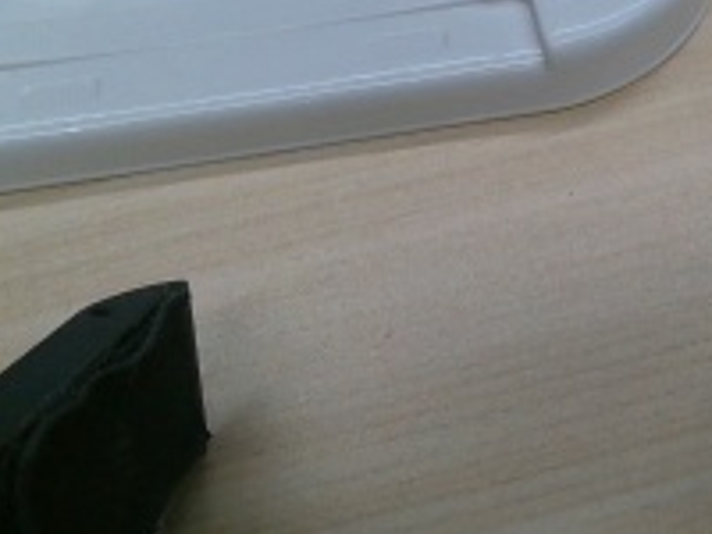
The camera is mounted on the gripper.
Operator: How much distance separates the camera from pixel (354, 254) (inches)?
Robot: about 4.6 in
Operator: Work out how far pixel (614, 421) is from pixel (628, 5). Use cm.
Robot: about 6.5 cm
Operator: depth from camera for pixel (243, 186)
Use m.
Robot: about 0.126 m
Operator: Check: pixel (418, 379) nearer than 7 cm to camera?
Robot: nope
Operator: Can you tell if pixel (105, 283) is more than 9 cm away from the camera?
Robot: yep
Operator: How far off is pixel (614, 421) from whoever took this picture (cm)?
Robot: about 10.0 cm
